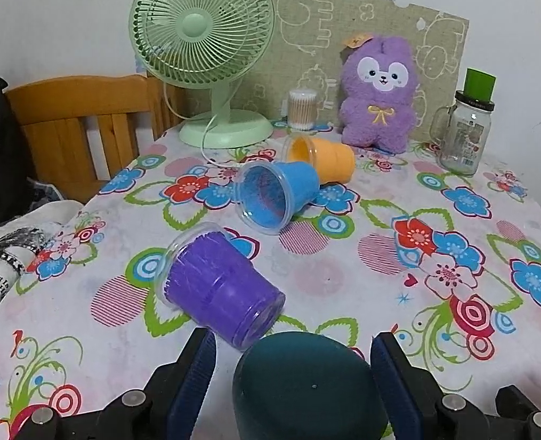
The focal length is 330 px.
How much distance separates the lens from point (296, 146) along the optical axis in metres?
0.437

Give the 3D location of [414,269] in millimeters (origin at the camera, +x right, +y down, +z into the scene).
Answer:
(148, 49, 313)

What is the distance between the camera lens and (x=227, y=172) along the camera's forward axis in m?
0.475

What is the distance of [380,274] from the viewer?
0.306 meters

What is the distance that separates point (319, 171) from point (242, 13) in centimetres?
25.2

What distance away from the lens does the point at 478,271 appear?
310mm

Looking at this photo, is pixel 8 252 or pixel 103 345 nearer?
pixel 103 345

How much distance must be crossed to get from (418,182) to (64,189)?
941 mm

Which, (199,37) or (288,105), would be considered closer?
(199,37)

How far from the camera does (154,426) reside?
6.5 cm

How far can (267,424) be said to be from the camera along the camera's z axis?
0.098 m

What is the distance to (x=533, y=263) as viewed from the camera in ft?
1.055

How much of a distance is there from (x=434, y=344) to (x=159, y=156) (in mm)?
483

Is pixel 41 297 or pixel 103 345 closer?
pixel 103 345

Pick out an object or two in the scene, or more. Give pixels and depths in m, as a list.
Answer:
- desk (474, 220): 0.394 m
- teal cup (312, 412): 0.101 m

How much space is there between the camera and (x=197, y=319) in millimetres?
230

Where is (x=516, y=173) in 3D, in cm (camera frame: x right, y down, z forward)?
(57.2, -12.6, 60.7)

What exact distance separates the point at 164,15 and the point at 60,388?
1.533 ft
